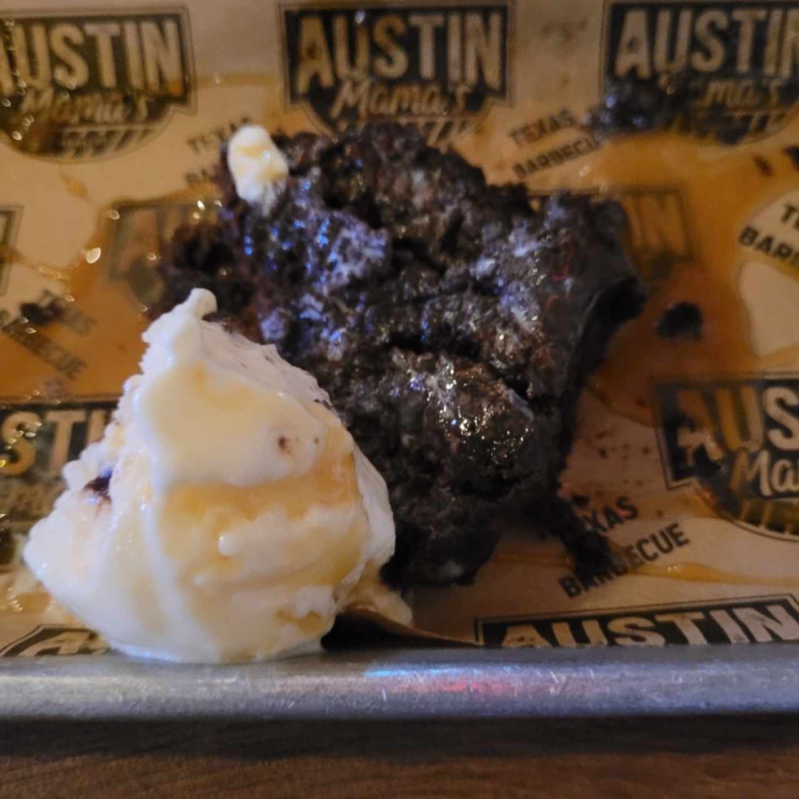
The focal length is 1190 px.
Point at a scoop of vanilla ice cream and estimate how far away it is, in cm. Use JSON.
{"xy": [216, 507], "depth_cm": 18.0}
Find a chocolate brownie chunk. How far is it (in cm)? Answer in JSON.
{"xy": [427, 324], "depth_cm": 21.0}
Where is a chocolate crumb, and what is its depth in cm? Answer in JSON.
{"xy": [638, 106], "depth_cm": 25.7}
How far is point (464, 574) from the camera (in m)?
0.209
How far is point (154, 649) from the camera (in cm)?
18.6
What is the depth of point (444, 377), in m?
0.203
